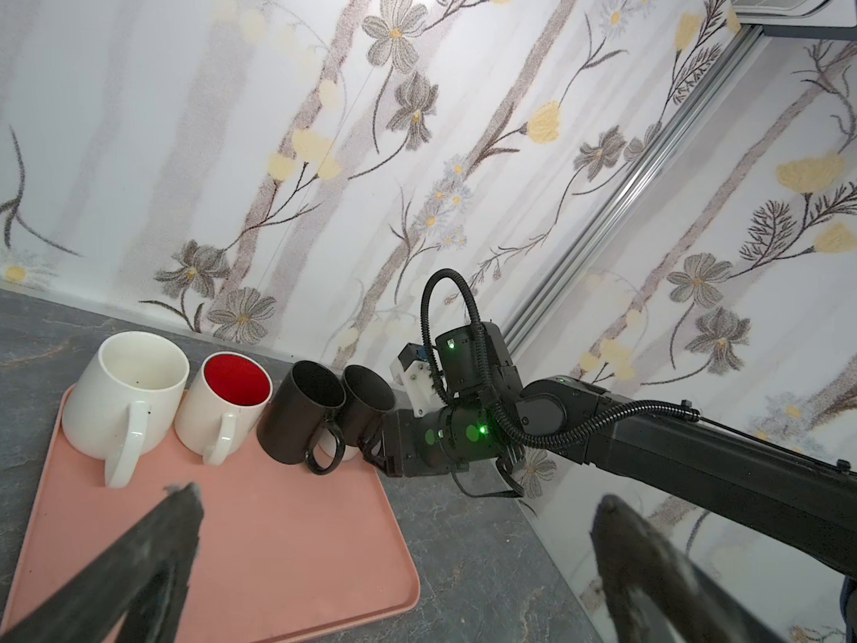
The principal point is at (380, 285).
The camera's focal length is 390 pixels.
- In cm, what are the coordinates of the white mug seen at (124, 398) in a camera-aligned frame (x right, y down, z forward) whose origin is the gripper's fingertip point?
= [-24.1, 4.4, 25.8]
